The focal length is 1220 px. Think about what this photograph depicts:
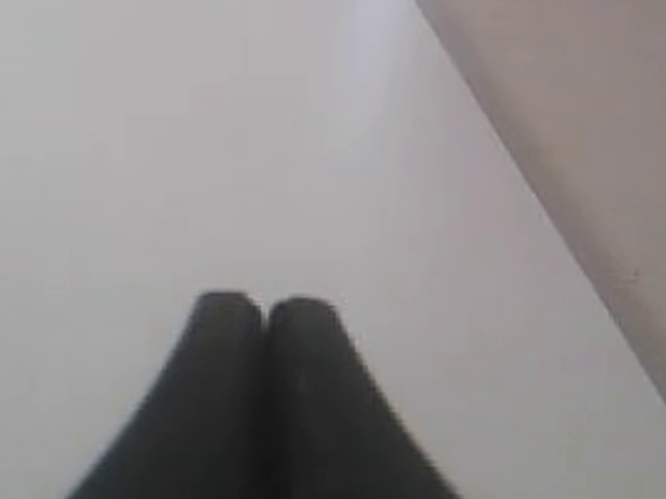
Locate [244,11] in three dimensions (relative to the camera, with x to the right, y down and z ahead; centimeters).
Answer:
(-5.1, -13.7, 69.9)

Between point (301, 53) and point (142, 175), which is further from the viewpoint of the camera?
point (301, 53)

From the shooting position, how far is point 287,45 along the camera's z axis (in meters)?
0.672

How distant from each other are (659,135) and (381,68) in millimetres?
149

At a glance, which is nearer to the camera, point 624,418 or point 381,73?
point 624,418

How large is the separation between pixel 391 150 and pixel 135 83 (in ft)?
0.460

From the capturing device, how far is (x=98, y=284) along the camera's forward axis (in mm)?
506

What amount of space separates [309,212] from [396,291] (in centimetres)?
6.2

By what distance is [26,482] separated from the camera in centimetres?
42.9

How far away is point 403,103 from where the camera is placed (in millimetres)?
636

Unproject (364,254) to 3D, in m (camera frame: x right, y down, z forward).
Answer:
(0.013, 0.002, 0.536)

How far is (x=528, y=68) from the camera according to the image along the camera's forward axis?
692 millimetres

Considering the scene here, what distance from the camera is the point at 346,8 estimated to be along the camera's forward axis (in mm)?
711

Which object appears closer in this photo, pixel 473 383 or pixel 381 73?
pixel 473 383

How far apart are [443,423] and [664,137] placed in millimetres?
255

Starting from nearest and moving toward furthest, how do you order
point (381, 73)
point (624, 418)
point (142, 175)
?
point (624, 418) → point (142, 175) → point (381, 73)

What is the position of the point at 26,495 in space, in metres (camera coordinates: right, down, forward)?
(-0.103, 0.081, 0.425)

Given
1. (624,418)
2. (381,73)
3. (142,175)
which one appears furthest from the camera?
(381,73)

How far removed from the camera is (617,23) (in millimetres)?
745

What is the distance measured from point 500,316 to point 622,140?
0.173 m

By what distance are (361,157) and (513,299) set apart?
11.3 cm

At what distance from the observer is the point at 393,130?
61.4 cm

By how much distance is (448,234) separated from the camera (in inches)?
21.72
